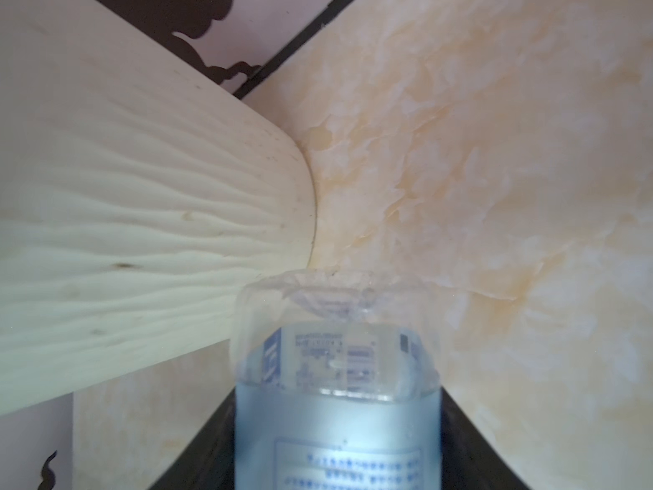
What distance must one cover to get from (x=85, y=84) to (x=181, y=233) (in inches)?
2.79

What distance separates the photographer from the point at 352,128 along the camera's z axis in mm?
246

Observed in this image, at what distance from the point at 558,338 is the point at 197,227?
0.701 feet

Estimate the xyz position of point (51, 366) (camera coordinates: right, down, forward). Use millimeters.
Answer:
(-125, 52, 136)

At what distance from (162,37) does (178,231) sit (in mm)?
279

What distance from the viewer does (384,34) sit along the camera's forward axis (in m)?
0.232

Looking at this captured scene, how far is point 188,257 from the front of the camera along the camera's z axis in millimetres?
161

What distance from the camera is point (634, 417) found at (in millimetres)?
141

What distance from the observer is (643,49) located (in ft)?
0.465

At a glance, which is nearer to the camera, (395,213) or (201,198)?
(201,198)

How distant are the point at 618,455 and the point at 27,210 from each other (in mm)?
282

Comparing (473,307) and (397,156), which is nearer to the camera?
(473,307)

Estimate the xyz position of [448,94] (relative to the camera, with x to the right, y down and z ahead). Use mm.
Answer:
(90, -104, 199)

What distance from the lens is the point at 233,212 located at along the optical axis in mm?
180

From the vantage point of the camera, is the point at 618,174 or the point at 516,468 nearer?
the point at 618,174

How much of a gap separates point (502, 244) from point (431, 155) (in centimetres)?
7.7

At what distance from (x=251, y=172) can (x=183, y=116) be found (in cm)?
5.2

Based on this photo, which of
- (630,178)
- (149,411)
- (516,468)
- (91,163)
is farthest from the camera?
(149,411)

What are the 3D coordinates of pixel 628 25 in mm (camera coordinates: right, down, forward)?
(169, -114, 145)

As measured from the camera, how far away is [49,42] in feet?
0.361

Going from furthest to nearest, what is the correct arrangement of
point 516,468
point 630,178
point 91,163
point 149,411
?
point 149,411 > point 516,468 > point 630,178 > point 91,163

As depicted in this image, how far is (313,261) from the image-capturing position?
0.263m

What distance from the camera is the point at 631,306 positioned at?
0.467 ft
